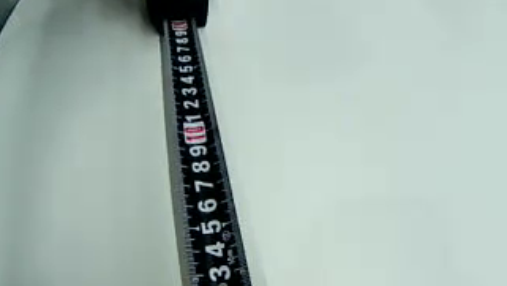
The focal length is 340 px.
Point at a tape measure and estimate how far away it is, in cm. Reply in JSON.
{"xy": [214, 259], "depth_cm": 12.7}
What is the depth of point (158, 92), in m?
0.20
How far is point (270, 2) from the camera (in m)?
0.25
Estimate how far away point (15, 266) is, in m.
0.14
